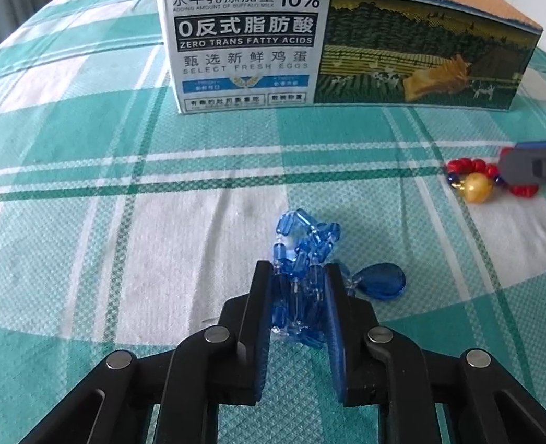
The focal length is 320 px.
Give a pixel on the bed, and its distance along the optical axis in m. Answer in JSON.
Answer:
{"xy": [37, 212], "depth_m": 0.142}

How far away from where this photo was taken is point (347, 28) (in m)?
0.151

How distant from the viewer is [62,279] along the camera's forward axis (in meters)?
0.123

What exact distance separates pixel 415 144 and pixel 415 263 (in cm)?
8.4

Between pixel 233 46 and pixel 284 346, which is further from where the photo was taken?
pixel 233 46

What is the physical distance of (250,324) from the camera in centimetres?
8.5

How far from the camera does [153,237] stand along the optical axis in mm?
139

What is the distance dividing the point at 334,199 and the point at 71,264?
13.1 cm

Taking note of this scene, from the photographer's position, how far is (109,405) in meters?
0.055

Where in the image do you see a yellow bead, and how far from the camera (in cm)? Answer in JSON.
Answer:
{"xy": [478, 188], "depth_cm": 15.0}

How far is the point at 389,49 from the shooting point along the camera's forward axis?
0.539 feet

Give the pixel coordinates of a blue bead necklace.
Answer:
(303, 264)

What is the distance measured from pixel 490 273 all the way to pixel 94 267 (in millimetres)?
187

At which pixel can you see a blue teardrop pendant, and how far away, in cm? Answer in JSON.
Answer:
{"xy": [381, 282], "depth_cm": 12.7}

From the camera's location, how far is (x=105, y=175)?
0.520ft

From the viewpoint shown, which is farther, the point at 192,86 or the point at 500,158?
the point at 192,86

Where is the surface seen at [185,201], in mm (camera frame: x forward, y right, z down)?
(151, -42, -9)

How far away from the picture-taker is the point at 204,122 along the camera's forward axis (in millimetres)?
185

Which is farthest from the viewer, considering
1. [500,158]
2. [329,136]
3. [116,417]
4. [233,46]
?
[329,136]

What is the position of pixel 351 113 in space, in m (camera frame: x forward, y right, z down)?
(0.195, 0.050, -0.070)

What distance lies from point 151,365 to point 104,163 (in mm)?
130

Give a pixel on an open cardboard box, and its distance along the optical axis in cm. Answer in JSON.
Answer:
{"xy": [350, 45], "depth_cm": 16.0}
